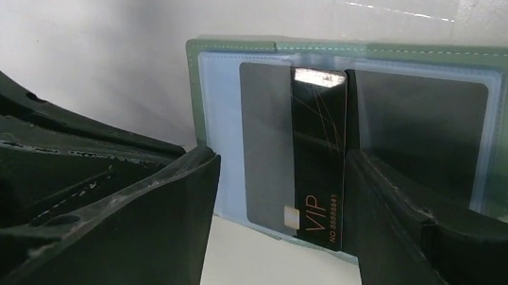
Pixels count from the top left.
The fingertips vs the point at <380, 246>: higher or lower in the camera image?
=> higher
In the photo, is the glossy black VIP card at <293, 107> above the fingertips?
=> yes
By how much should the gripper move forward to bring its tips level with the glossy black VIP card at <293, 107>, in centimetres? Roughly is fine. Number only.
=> 3
